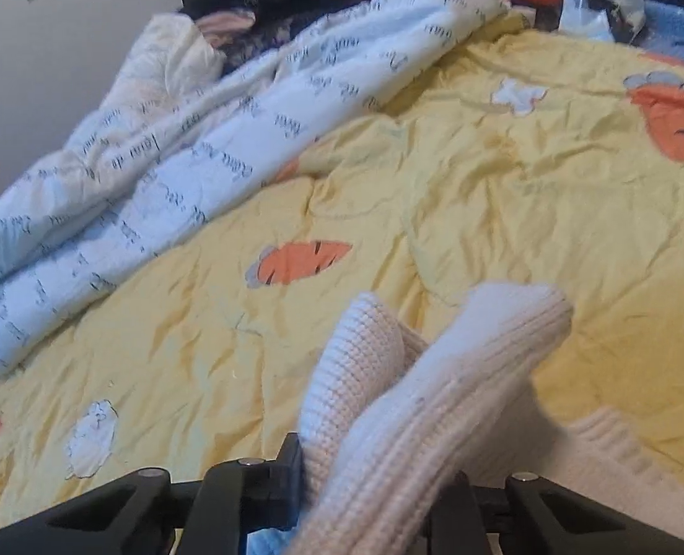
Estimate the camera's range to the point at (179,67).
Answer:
The point at (179,67) sits about 65.4 centimetres away.
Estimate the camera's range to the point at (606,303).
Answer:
The point at (606,303) sits about 24.5 centimetres away.
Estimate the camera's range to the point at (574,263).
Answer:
The point at (574,263) sits about 27.2 centimetres away.
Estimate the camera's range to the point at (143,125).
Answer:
The point at (143,125) sits about 59.0 centimetres away.
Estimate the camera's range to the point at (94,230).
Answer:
The point at (94,230) sits about 51.0 centimetres away.
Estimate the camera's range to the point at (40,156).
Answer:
The point at (40,156) sits about 160.3 centimetres away.
